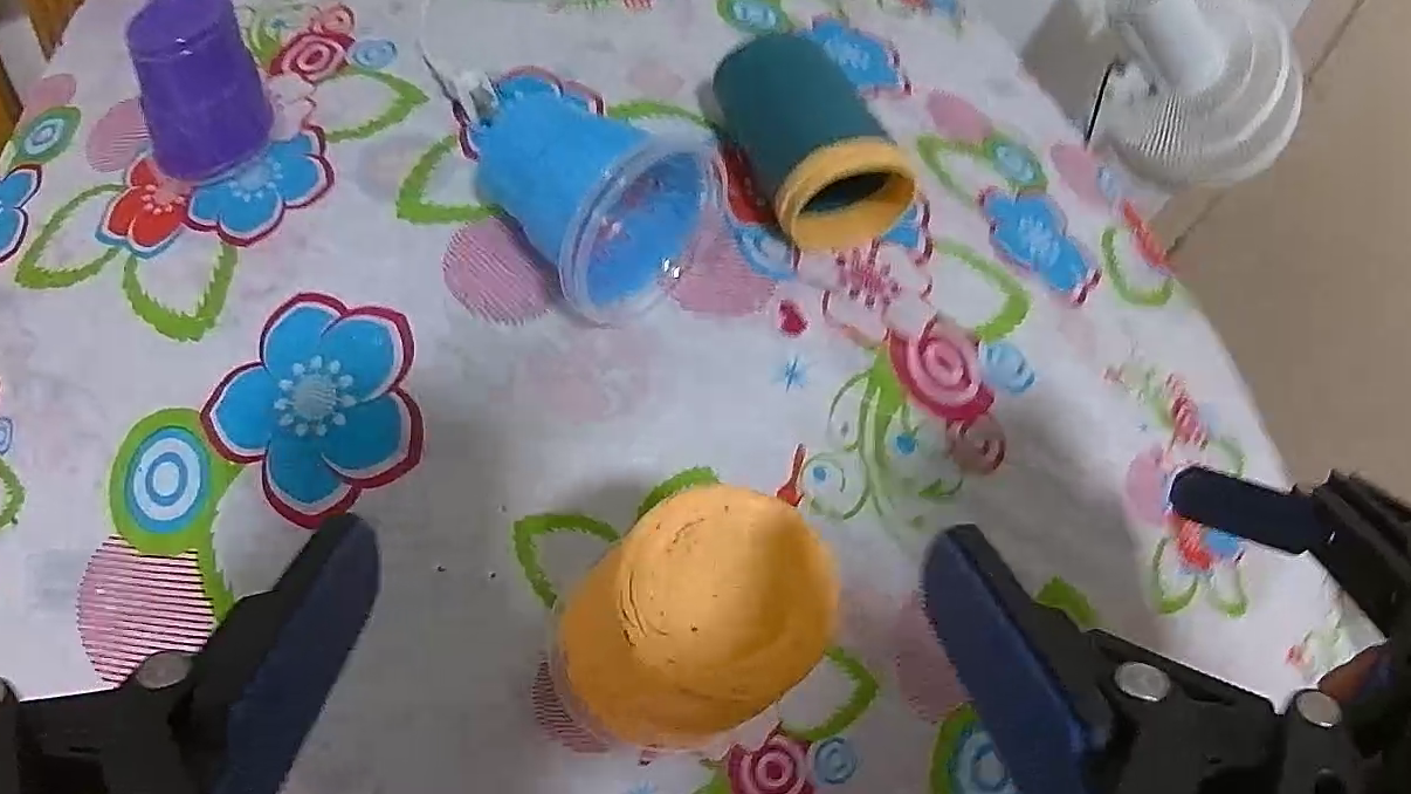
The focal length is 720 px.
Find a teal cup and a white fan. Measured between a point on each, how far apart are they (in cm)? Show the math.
Teal cup: at (809, 142), depth ≈ 29.7 cm
White fan: at (1195, 79), depth ≈ 59.5 cm
Gap in the image plane ≈ 57.6 cm
Depth gap = 59.5 - 29.7 = 29.8 cm
Total distance = √(gap in the image plane² + depth gap²) = √(57.6² + 29.8²) = 64.9 cm
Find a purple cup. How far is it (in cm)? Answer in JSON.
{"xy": [193, 82], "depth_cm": 25.6}
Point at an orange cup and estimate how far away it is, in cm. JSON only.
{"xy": [697, 615], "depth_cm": 14.9}
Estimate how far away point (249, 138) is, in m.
0.296
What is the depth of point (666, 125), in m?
0.364
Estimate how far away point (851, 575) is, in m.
0.241
